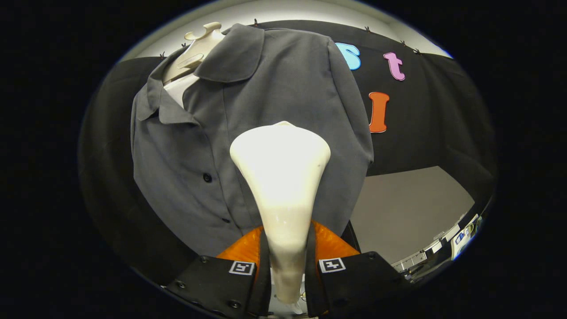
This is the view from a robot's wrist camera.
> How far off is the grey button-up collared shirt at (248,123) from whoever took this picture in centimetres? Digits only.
17.2
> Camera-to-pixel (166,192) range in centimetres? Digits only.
21.0
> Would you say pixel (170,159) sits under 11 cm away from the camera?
no
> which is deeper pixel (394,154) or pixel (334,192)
pixel (394,154)
